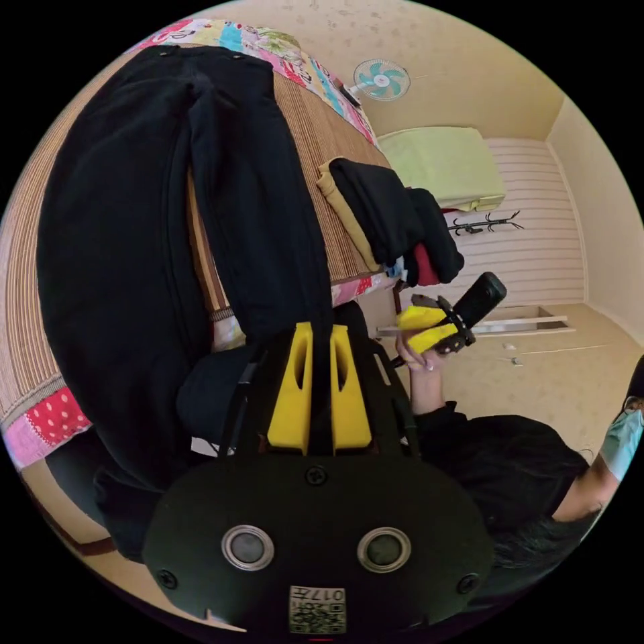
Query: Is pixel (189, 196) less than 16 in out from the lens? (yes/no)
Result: Yes.
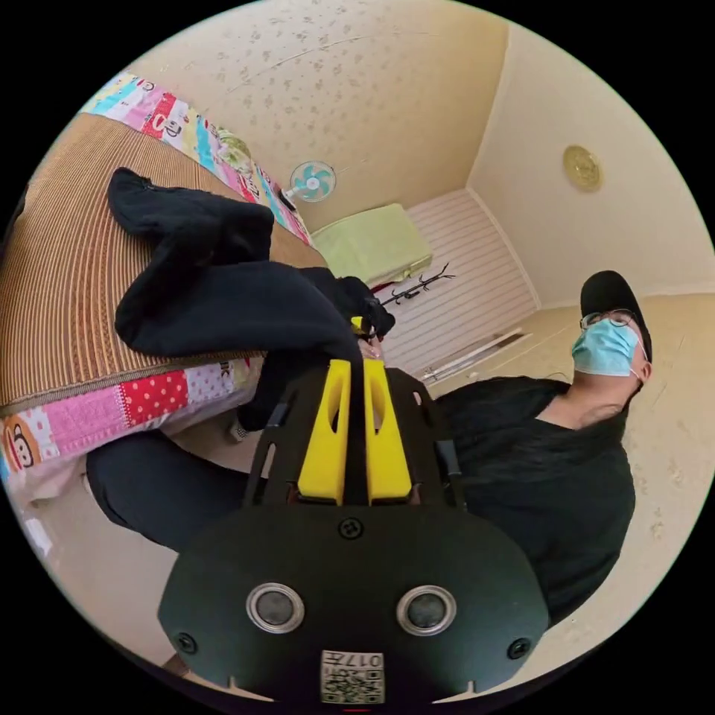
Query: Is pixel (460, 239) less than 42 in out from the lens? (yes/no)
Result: No.
